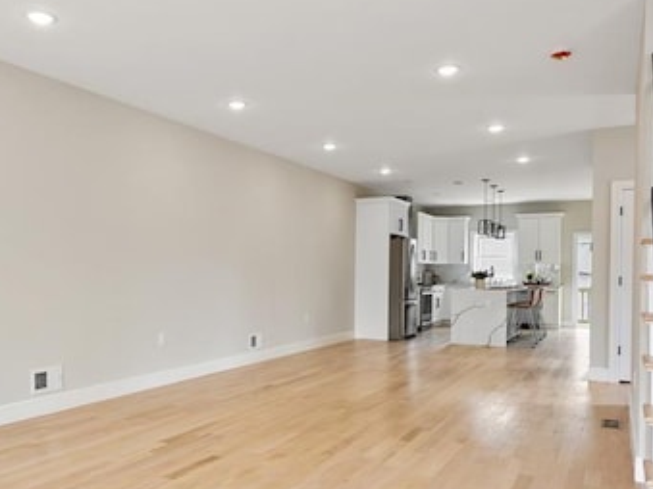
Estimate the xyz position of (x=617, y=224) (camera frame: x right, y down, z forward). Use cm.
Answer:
(289, -18, 622)

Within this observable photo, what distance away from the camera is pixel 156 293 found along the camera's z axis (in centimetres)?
554

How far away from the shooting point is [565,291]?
12261 millimetres

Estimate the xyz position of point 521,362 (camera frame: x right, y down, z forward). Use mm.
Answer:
(2411, 1507, 7535)

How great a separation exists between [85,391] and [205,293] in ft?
6.15

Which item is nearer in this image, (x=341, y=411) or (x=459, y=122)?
(x=341, y=411)

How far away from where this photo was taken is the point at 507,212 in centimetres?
1324

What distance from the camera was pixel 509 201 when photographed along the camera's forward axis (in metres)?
12.6

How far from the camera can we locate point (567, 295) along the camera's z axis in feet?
40.2

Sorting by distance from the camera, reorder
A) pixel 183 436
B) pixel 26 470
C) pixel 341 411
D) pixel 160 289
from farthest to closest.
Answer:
pixel 160 289
pixel 341 411
pixel 183 436
pixel 26 470

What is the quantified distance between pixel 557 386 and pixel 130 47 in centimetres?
500

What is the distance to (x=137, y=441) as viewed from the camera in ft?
12.0

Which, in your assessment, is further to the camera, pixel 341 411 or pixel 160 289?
pixel 160 289

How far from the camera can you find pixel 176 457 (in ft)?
11.1

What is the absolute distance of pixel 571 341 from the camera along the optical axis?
9.90 metres

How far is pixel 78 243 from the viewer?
4.67 m

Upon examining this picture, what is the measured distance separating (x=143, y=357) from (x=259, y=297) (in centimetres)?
216

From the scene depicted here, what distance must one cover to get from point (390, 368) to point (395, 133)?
2.66 meters

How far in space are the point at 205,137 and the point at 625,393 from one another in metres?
4.87

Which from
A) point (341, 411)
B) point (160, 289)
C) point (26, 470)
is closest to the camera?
point (26, 470)

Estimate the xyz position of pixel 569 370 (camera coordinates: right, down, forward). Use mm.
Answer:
(2799, 1491, 7044)

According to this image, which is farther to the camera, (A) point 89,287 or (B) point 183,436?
(A) point 89,287

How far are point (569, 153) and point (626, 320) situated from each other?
94.4 inches
